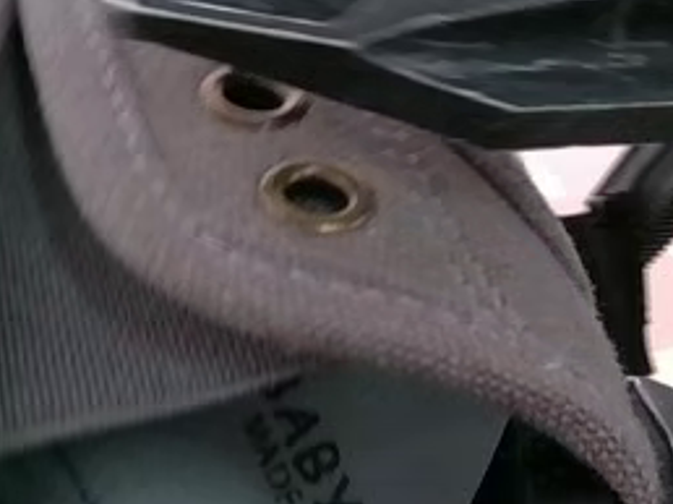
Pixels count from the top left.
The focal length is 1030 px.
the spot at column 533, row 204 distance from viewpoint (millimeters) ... 80
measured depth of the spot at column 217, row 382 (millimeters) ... 80
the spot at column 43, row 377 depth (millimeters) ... 81
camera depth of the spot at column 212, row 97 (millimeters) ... 81
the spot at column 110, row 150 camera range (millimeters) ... 79
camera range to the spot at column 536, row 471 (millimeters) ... 73
